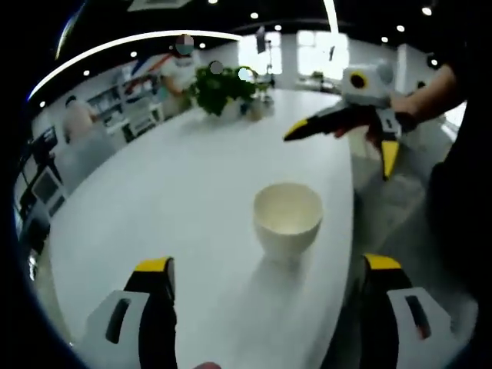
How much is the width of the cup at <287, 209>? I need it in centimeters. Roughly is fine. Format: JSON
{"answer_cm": 7}
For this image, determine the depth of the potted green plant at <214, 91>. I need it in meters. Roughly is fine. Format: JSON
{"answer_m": 0.59}
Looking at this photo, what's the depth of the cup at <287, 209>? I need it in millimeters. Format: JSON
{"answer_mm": 183}
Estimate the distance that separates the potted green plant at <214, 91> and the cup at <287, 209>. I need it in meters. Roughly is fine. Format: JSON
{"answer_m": 0.65}
